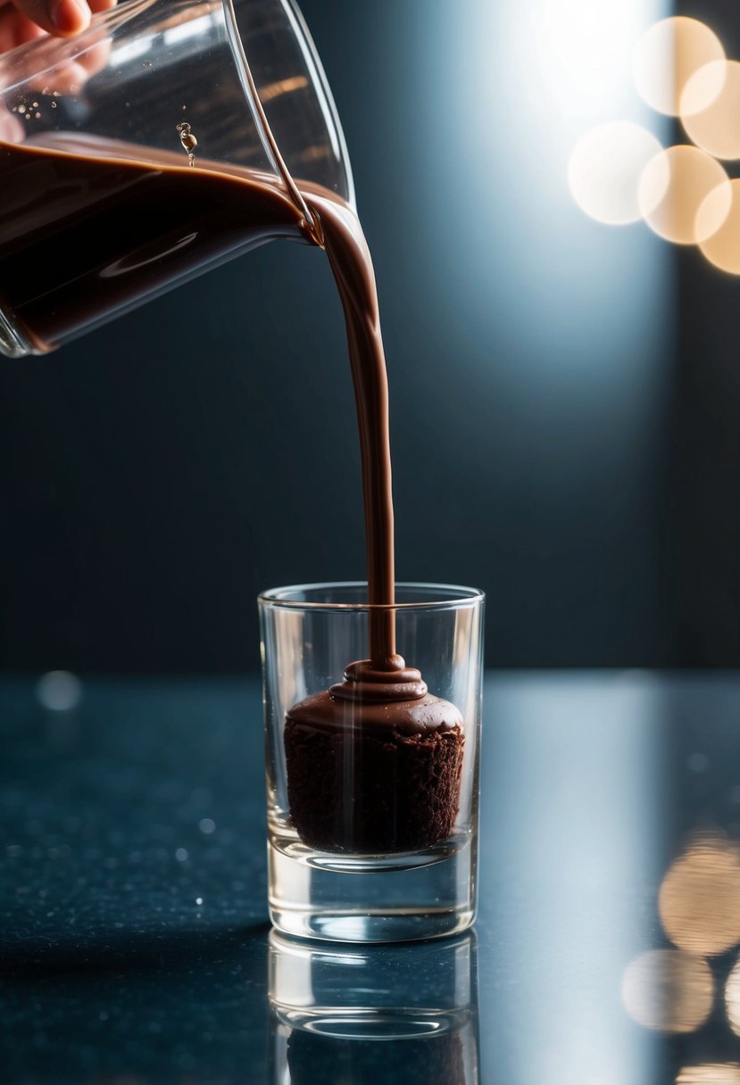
What's the depth to the chocolate frosting swirl near column 380, row 683?
Answer: ~41.6 cm
Along the viewing direction, how far away is the chocolate cake piece near column 373, row 770?
Answer: ~41.3 cm
distance from camera to the glass base near column 371, row 892?
Answer: ~41.7 cm
